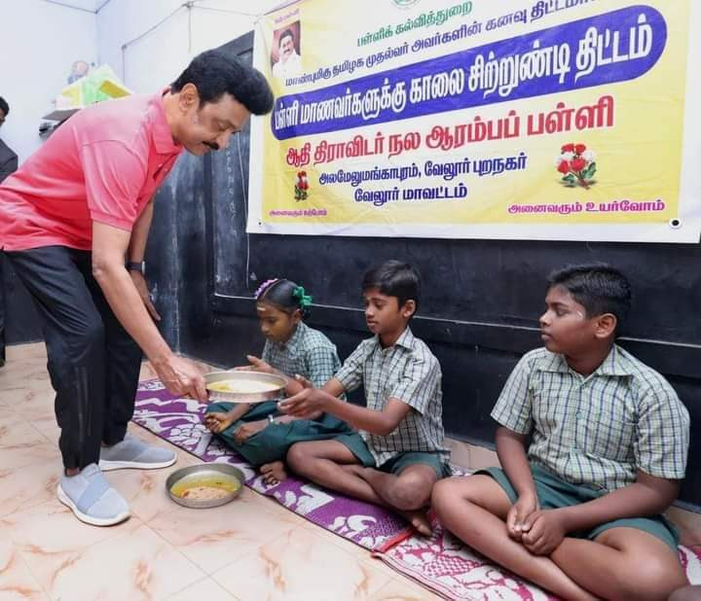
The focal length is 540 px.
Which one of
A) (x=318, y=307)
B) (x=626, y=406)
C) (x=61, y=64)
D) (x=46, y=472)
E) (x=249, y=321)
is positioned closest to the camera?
(x=626, y=406)

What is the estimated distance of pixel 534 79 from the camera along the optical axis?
1.68 metres

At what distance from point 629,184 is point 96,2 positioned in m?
4.31

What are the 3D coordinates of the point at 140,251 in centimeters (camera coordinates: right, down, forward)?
(-78, -18, 200)

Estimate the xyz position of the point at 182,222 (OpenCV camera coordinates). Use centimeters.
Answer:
(-105, -49, 337)

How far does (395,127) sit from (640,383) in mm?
1246

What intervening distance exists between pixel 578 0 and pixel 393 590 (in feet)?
5.56

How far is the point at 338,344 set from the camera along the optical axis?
242 cm

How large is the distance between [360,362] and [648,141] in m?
1.09

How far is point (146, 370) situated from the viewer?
3352 mm

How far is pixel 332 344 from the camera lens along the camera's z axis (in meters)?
2.23

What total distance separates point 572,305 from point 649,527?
1.80ft

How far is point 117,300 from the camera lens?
1379 mm

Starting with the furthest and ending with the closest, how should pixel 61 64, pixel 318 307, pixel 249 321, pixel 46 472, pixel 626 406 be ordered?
1. pixel 61 64
2. pixel 249 321
3. pixel 318 307
4. pixel 46 472
5. pixel 626 406

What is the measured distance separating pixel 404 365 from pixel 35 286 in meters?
1.12

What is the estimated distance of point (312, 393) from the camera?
1.45 metres

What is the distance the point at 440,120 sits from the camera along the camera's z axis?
1.93m

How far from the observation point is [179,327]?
350 centimetres

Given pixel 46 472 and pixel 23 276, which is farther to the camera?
pixel 46 472

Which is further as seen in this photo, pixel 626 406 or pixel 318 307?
pixel 318 307

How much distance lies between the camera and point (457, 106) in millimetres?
1880

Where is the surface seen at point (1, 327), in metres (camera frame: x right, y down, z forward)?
(-2.13, 0.16, 3.29)

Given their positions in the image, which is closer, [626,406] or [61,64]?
[626,406]
